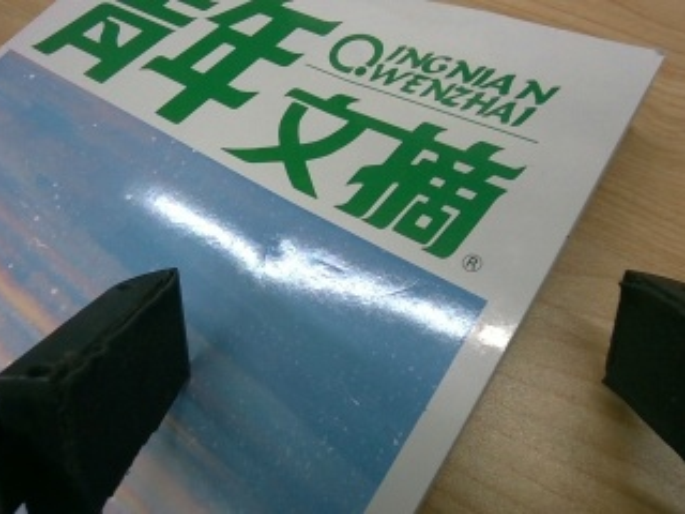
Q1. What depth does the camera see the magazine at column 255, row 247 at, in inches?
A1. ~4.3 in.

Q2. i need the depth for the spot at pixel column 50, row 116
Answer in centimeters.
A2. ~14.0 cm.

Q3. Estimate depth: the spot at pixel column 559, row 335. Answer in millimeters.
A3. ~106 mm.

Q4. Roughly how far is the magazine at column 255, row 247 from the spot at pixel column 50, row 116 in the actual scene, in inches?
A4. ~3.3 in.

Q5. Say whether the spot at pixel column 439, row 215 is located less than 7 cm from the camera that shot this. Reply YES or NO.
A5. NO.

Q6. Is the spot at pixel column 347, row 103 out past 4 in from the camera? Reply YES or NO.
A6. YES.

